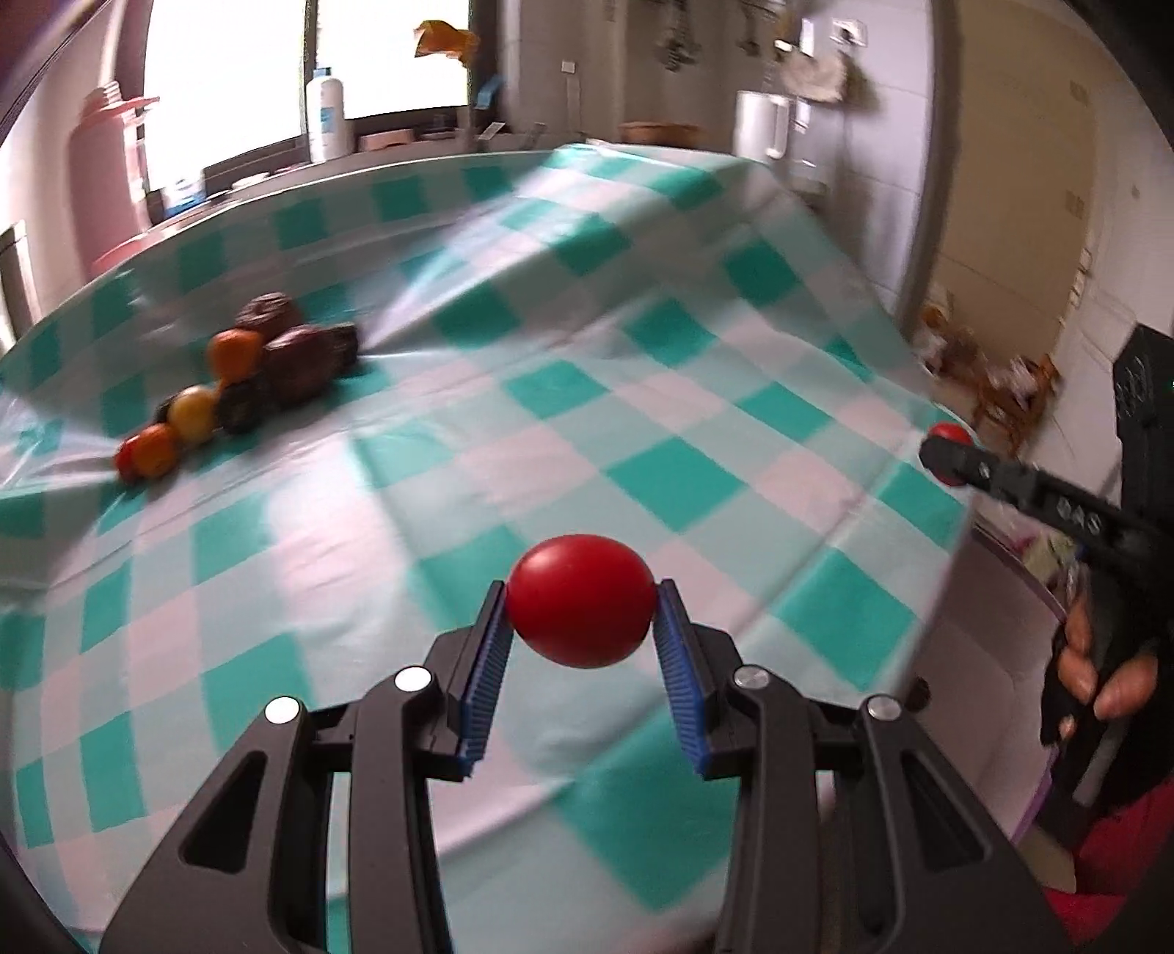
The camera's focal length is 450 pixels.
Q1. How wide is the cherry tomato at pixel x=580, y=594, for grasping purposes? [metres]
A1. 0.036 metres.

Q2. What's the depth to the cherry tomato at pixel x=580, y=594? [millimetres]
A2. 99 millimetres.

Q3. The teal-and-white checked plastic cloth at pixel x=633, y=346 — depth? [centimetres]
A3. 33.7 centimetres.

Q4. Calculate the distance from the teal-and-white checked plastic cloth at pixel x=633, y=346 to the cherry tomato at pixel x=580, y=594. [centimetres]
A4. 27.4 centimetres.

